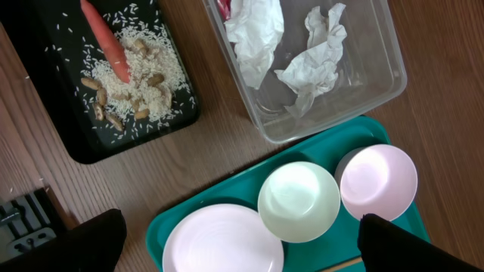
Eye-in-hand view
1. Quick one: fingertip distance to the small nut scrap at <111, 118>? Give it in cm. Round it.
32 cm
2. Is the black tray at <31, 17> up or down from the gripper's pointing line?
up
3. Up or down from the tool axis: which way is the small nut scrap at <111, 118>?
down
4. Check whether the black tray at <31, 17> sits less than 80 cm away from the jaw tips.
yes
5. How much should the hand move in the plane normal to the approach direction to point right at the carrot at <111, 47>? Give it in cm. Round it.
left 17 cm / up 4 cm
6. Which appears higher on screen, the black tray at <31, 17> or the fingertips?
the black tray at <31, 17>
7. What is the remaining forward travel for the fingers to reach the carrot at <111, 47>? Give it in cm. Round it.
27 cm
